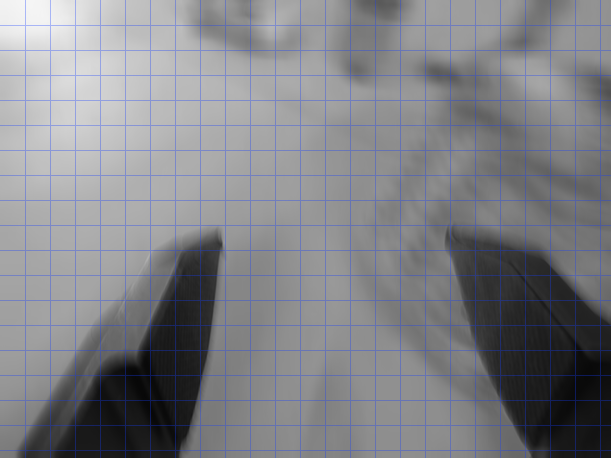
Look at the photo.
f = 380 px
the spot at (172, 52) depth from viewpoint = 14.9 in
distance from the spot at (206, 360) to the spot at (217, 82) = 12.3 in
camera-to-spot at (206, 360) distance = 3.4 in
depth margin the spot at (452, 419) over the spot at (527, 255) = 3.2 in
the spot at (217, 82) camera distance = 13.7 in
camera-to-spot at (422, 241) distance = 6.7 in
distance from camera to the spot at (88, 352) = 2.3 in
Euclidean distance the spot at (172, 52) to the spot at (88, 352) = 15.3 in
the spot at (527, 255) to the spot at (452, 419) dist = 4.5 in
